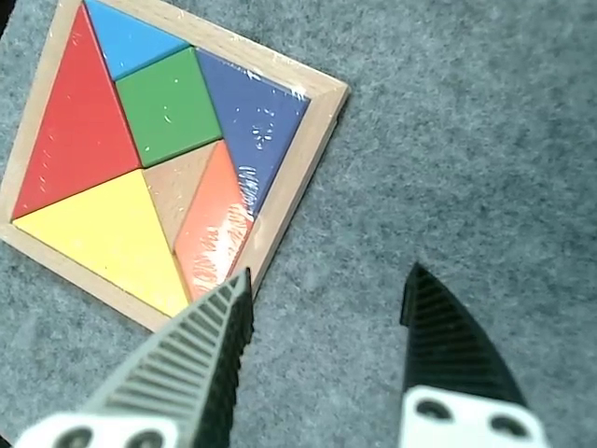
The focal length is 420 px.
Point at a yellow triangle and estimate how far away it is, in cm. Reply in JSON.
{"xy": [106, 228], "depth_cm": 16.7}
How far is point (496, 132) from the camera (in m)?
0.14
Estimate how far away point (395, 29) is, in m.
0.14
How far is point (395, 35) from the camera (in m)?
0.14
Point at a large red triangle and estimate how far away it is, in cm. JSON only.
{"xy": [84, 148], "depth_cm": 16.4}
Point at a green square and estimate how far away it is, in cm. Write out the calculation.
Position in the image: (164, 97)
Edges: (153, 63), (183, 152)
Span in the image = √((183 - 153)² + (152 - 63)²) = 94 px
Physical span ≈ 3.4 cm
Depth = focal length · physical span / span in the image = 420 · 3.4 / 94 = 15.2 cm
